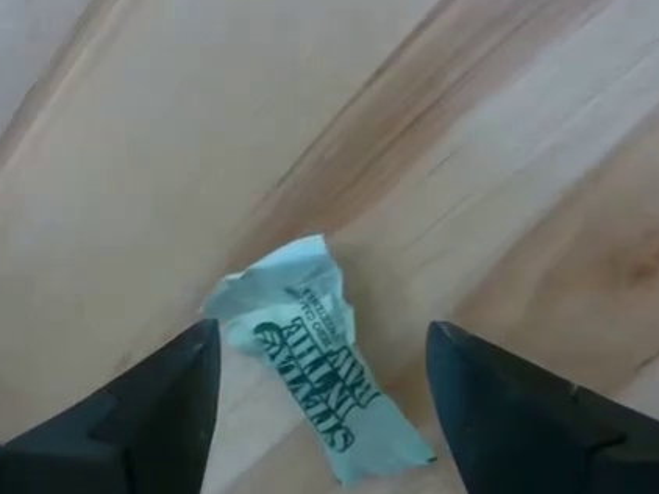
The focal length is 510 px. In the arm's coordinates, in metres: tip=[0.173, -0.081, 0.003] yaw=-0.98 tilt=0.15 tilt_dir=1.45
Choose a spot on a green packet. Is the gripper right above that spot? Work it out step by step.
Green packet: at (283, 311)
Where the gripper would land: (326, 334)
Gap right in the image ≈ -0.010 m
Gap up in the image ≈ 0.004 m
Image right, in the arm's axes = (cos(yaw), sin(yaw)) = (cos(-0.98), sin(-0.98)) = (0.557, -0.830)
Image up, in the arm's axes = (-sin(yaw), cos(yaw)) = (0.830, 0.557)
Move = gap right · image right + gap up · image up = -0.010 · (0.557, -0.830) + 0.004 · (0.830, 0.557) = (-0.002, 0.011) m
Goal = tip + move = (0.173, -0.081) + (-0.002, 0.011) = (0.171, -0.070) m
Length of the move = √((-0.002)² + 0.011²) = 0.011 m
Lined up (within 0.02 m)? 0.011 < 0.02, so yes
